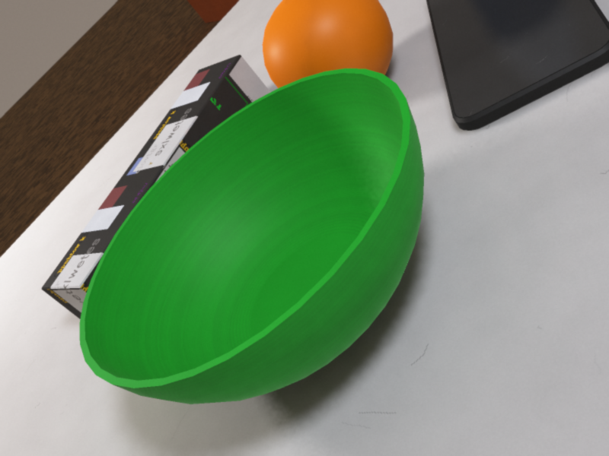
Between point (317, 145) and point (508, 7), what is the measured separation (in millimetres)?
128

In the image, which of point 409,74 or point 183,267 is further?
point 409,74

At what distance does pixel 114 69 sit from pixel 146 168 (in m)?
3.36

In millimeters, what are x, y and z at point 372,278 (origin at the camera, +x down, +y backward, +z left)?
(17, -235, -22)

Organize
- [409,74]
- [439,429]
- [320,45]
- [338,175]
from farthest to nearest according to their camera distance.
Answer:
1. [409,74]
2. [320,45]
3. [338,175]
4. [439,429]

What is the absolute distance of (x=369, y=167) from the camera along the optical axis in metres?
0.33

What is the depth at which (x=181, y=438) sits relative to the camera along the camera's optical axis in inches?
12.24

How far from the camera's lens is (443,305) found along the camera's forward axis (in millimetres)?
271

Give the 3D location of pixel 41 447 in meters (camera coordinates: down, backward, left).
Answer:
(0.115, -0.374, 0.137)

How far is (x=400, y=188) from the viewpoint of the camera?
0.779ft

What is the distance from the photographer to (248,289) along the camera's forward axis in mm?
346

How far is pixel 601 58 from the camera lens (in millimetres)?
305

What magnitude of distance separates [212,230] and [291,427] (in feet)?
0.40

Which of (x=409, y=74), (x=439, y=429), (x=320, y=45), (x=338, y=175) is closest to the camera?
(x=439, y=429)

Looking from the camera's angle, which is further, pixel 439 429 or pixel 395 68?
pixel 395 68

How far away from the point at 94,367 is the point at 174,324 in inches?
2.51

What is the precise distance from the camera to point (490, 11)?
1.249ft

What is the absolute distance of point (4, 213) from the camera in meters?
3.05

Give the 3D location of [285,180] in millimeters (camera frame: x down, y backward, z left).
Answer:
(-24, -359, 9)

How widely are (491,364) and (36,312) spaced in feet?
1.17

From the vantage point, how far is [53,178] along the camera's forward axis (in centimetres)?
297.0

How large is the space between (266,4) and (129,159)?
0.19 m
